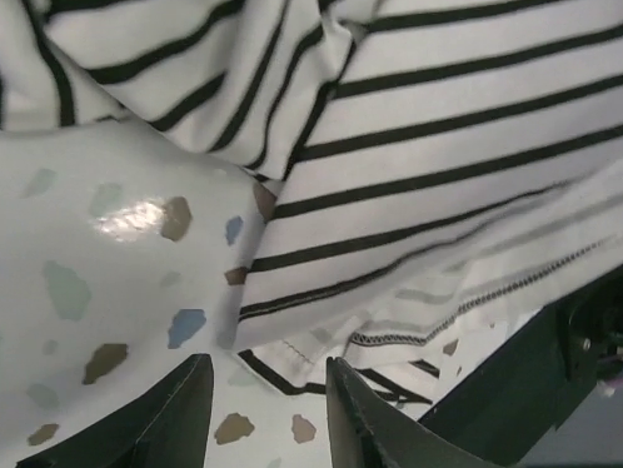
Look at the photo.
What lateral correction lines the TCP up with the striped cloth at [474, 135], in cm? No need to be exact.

8 right

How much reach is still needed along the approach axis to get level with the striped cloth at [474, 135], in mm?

81

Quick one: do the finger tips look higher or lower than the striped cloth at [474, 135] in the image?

lower

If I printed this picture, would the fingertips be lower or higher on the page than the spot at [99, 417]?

higher

